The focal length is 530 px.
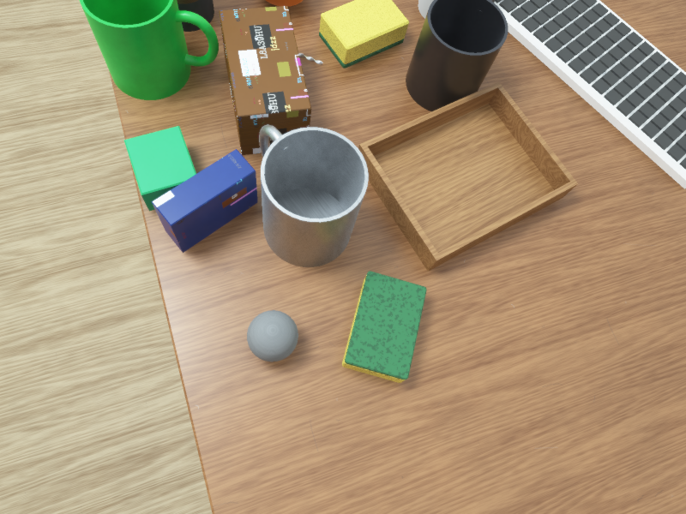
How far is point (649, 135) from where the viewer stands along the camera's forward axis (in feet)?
2.008

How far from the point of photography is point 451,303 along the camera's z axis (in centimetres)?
52.8

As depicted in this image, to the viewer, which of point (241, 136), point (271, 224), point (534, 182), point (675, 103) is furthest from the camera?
point (675, 103)

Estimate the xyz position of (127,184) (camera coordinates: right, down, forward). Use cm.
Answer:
(-58.8, -19.8, 145.3)

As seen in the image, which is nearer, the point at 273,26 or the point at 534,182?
the point at 273,26

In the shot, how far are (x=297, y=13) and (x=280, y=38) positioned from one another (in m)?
0.127

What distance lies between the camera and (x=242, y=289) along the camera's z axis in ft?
1.665

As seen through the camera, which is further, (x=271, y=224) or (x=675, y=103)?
(x=675, y=103)

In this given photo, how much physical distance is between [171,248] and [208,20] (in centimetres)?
28.1

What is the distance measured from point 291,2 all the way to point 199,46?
0.116 m

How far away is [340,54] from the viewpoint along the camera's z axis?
1.975 feet

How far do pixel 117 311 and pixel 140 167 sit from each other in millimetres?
934

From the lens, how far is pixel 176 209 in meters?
0.459

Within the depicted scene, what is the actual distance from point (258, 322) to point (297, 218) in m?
0.101

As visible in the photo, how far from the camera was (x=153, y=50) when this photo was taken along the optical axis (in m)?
0.508

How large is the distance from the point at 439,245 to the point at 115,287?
1.054 metres

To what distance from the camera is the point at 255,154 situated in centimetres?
56.1

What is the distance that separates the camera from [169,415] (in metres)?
1.257

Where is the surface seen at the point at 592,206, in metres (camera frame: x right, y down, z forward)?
(0.275, -0.056, 0.588)

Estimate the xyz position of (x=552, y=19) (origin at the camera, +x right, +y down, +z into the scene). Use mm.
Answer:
(259, -295, 659)

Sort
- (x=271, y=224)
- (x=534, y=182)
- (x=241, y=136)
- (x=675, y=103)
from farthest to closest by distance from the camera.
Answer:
(x=675, y=103), (x=534, y=182), (x=241, y=136), (x=271, y=224)

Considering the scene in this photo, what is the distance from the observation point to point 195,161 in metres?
0.550

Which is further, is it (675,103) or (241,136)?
(675,103)
